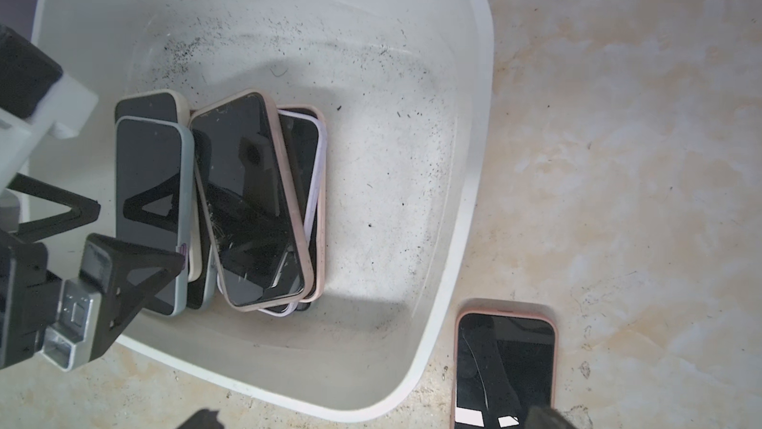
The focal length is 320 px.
- So how far away from us is the grey-blue phone in this picture?
a) 10.0 in b) 25.5 in c) 40.7 in d) 15.9 in
- a)
- I need the offset from my fingertips to the speckled white storage box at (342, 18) along my own left/right, up/down and forward/back axes.
a) right 1.2 in; down 4.5 in; forward 9.7 in b) left 1.2 in; down 4.5 in; forward 9.7 in c) left 1.2 in; up 4.5 in; forward 9.7 in d) right 1.2 in; up 4.5 in; forward 9.7 in
- c)
- can u tell if the grey-blue phone is left or right of gripper
a) right b) left
- b)
